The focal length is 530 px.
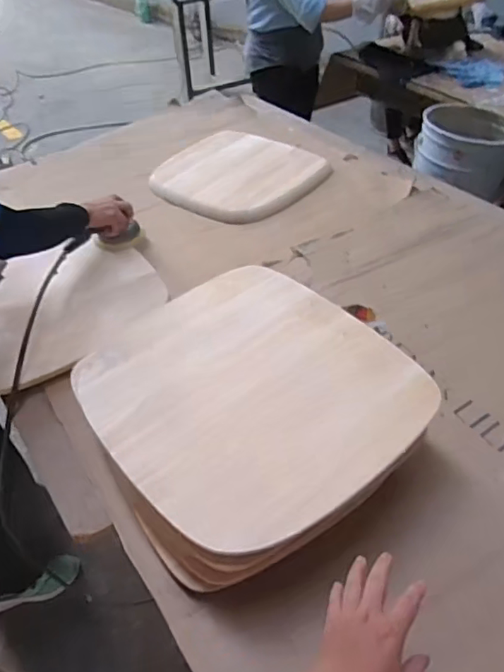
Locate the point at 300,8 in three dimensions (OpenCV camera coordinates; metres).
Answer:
(0.175, -1.184, 1.926)

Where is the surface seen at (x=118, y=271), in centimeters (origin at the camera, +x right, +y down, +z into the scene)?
(-29.1, -14.1, 116.7)

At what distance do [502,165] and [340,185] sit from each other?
1.701 feet

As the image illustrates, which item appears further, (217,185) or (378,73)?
(378,73)

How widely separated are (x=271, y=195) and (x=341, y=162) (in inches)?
10.72

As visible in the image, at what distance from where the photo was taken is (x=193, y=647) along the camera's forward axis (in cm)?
64.6

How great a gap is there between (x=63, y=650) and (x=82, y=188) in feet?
4.073

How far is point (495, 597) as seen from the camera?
2.217 feet

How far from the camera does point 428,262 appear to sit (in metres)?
1.189

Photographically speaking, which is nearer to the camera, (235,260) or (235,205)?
(235,260)

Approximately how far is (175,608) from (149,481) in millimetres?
175

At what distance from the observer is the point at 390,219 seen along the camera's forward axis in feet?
4.203

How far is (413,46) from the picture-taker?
211.0 cm

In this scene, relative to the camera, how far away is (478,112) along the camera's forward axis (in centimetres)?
170.9

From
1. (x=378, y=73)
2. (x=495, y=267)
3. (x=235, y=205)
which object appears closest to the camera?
(x=495, y=267)

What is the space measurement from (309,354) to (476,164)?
105.8cm

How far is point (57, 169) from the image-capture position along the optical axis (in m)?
1.631

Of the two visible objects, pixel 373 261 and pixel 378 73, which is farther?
pixel 378 73

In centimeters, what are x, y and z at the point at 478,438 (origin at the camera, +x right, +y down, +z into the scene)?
(36.0, 16.3, 84.7)

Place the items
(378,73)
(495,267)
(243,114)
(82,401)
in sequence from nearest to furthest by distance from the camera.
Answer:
(82,401) → (495,267) → (243,114) → (378,73)

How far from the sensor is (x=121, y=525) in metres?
0.764

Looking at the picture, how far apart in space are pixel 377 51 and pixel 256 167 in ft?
3.653

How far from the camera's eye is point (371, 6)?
1845 millimetres
